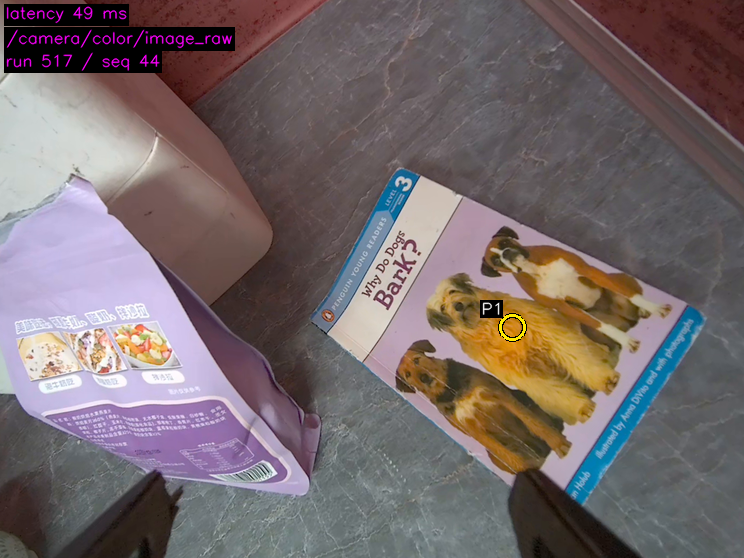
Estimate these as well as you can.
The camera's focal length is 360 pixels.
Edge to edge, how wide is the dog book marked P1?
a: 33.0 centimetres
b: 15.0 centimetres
b: 15.0 centimetres
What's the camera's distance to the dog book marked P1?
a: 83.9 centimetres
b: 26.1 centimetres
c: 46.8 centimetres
b: 26.1 centimetres
